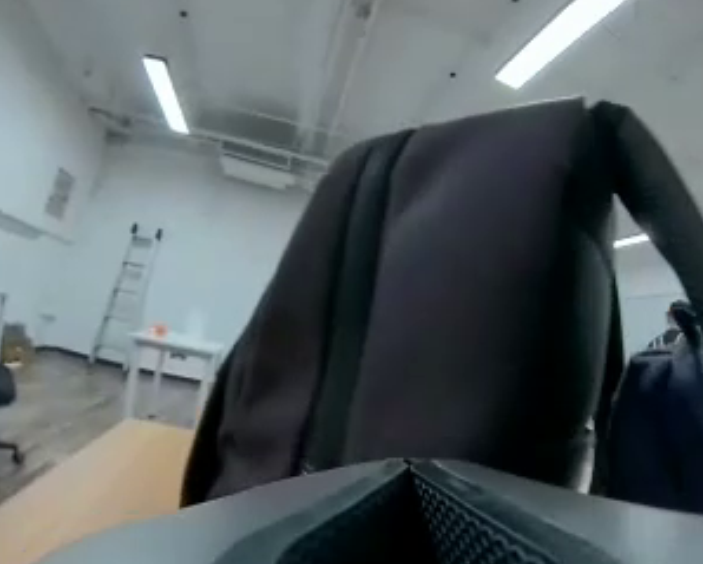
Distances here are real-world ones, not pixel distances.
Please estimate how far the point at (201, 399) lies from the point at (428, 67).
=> 3454 millimeters
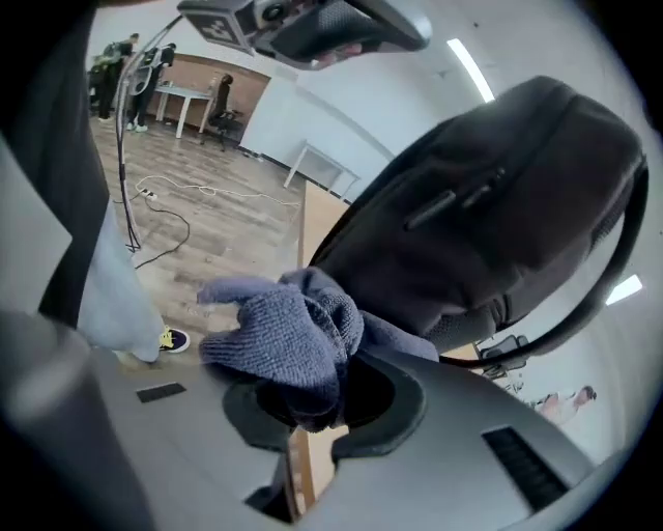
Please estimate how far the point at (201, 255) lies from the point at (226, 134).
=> 2838 millimeters
